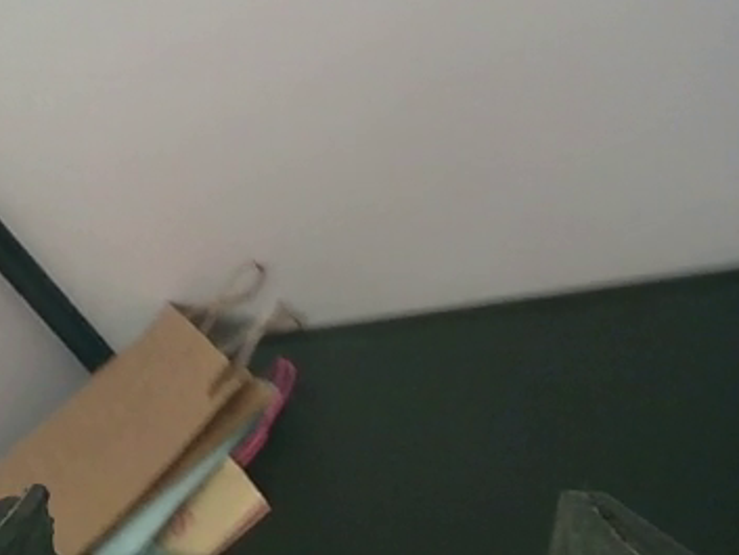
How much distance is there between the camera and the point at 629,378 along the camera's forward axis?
56.2 centimetres

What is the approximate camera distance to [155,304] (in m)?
0.888

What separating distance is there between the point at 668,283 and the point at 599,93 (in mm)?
153

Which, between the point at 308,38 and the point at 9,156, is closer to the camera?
the point at 308,38

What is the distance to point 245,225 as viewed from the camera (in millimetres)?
751

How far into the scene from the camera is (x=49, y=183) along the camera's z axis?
2.638 feet

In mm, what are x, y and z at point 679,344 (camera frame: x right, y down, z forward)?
(202, 44, 564)

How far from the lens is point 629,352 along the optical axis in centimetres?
57.8

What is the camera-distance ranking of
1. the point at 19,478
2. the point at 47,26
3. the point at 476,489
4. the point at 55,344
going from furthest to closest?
1. the point at 55,344
2. the point at 19,478
3. the point at 47,26
4. the point at 476,489

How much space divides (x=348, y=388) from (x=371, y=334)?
0.064m

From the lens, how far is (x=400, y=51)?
573 millimetres

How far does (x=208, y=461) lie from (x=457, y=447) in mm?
209

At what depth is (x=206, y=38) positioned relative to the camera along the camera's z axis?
61.9 cm

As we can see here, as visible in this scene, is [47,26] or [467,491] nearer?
[467,491]

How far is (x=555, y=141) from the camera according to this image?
58.3 centimetres

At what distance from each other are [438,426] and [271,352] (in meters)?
0.236

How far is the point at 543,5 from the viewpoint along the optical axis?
51.8 cm

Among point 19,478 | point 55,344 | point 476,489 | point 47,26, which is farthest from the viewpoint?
point 55,344

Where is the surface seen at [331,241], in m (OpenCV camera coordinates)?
(-0.034, -0.032, 0.726)

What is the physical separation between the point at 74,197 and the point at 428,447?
44.8 centimetres

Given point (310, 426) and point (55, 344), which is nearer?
point (310, 426)

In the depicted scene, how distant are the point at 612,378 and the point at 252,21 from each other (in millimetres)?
356

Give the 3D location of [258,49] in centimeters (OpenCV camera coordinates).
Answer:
(-8.4, -17.2, 60.9)
